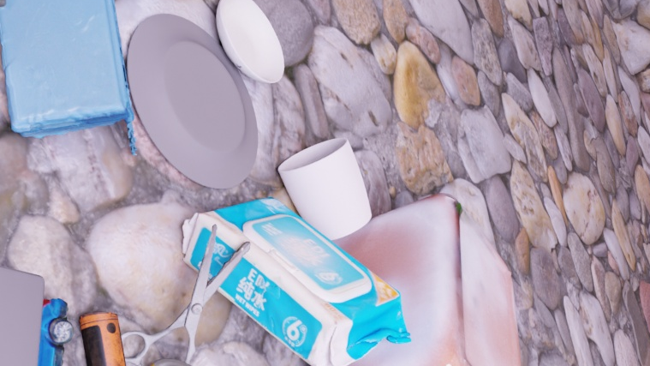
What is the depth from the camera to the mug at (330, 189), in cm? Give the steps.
Opposite edges: (309, 146), (348, 235)
Real size parallel to the image plane ≈ 10.6 cm
Size in pixels = √((348 - 309)² + (235 - 146)²) = 97 px
Focal length ≈ 790 px
Distance = focal length · real size / size in pixels = 790 · 10.6 / 97 = 86.3 cm
